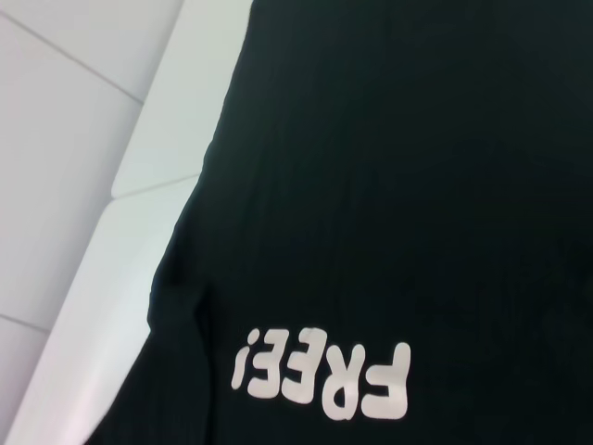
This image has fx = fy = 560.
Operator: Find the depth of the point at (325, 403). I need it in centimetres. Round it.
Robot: around 38cm
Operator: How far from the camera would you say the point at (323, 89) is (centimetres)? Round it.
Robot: around 55cm
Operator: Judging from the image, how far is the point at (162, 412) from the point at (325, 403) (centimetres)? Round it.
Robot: around 19cm
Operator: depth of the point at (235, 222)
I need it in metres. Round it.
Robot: around 0.56m
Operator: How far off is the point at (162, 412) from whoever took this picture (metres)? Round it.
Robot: around 0.50m
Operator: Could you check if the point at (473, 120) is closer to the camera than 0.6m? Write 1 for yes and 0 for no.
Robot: 1
